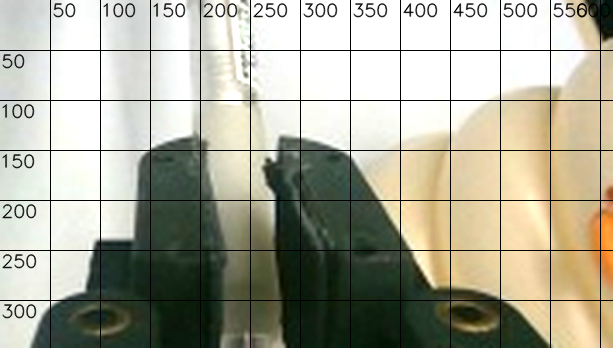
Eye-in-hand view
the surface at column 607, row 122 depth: 17 centimetres.
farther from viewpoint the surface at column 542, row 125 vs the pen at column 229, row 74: The surface at column 542, row 125.
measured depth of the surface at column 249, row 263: 9 centimetres.
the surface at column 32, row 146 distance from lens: 16 centimetres.
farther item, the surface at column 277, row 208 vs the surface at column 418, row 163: The surface at column 418, row 163.
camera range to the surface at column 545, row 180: 18 centimetres.
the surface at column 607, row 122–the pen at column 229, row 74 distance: 10 centimetres.
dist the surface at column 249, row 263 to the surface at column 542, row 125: 12 centimetres.
